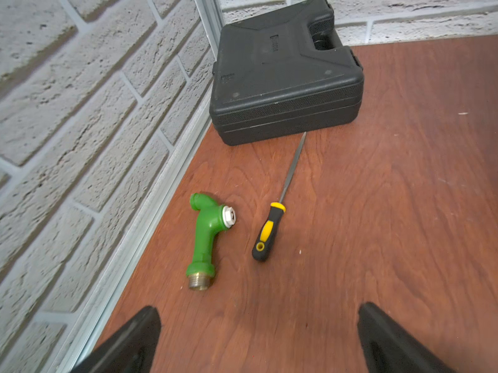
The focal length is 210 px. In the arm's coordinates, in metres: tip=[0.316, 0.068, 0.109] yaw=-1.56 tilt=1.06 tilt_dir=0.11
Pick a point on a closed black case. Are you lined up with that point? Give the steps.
Closed black case: at (285, 73)
Going straight down, the gripper lands at: (284, 323)
Gap right in the picture ≈ 0.027 m
Gap up in the picture ≈ 0.247 m
Picture right, in the arm's axes = (cos(yaw), sin(yaw)) = (cos(-1.56), sin(-1.56)) = (0.011, -1.000)
Picture up, in the arm's axes = (-sin(yaw), cos(yaw)) = (1.000, 0.011)
Move = gap right × picture right + gap up × picture up = 0.027 × (0.011, -1.000) + 0.247 × (1.000, 0.011) = (0.247, -0.024) m
New position = tip + move = (0.316, 0.068) + (0.247, -0.024) = (0.563, 0.044) m
Distance to move = √(0.247² + (-0.024)²) = 0.248 m
Lined up (within 0.02 m)? 0.248 ≥ 0.02, so no
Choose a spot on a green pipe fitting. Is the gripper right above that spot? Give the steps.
Green pipe fitting: at (207, 232)
Going straight down, the gripper lands at: (284, 323)
Gap right in the picture ≈ -0.076 m
Gap up in the picture ≈ 0.080 m
Picture right, in the arm's axes = (cos(yaw), sin(yaw)) = (cos(-1.56), sin(-1.56)) = (0.011, -1.000)
Picture up, in the arm's axes = (-sin(yaw), cos(yaw)) = (1.000, 0.011)
Move = gap right × picture right + gap up × picture up = -0.076 × (0.011, -1.000) + 0.080 × (1.000, 0.011) = (0.079, 0.077) m
New position = tip + move = (0.316, 0.068) + (0.079, 0.077) = (0.395, 0.145) m
Distance to move = √(0.079² + 0.077²) = 0.110 m
Lined up (within 0.02 m)? 0.110 ≥ 0.02, so no
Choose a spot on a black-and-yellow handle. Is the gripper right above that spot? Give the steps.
Black-and-yellow handle: at (269, 231)
Going straight down, the gripper lands at: (284, 323)
Gap right in the picture ≈ -0.008 m
Gap up in the picture ≈ 0.077 m
Picture right, in the arm's axes = (cos(yaw), sin(yaw)) = (cos(-1.56), sin(-1.56)) = (0.011, -1.000)
Picture up, in the arm's axes = (-sin(yaw), cos(yaw)) = (1.000, 0.011)
Move = gap right × picture right + gap up × picture up = -0.008 × (0.011, -1.000) + 0.077 × (1.000, 0.011) = (0.077, 0.009) m
New position = tip + move = (0.316, 0.068) + (0.077, 0.009) = (0.393, 0.077) m
Distance to move = √(0.077² + 0.009²) = 0.078 m
Lined up (within 0.02 m)? 0.078 ≥ 0.02, so no
